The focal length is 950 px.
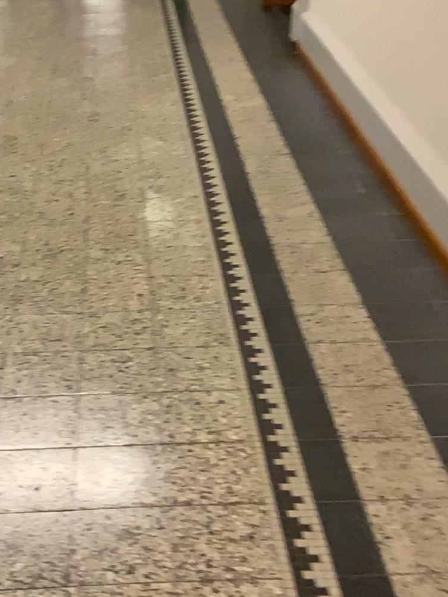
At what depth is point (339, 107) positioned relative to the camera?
4.27 meters

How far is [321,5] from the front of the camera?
15.0 ft

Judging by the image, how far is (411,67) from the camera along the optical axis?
10.6ft

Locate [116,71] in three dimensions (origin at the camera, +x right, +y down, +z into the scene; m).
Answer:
(-0.55, -1.15, 4.75)

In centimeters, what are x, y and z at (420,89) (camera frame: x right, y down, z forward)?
(64, -69, 314)

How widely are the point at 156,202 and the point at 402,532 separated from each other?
1.75m

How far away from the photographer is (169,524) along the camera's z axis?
1.95 m

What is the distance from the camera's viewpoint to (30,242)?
3.07 metres

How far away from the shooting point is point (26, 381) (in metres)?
2.37

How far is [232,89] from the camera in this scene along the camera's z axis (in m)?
4.52

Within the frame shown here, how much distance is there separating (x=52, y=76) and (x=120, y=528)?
127 inches

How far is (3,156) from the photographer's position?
374 cm

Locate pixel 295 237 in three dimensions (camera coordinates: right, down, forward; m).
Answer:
(0.23, -0.20, 3.15)

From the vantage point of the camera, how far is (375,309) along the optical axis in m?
2.75
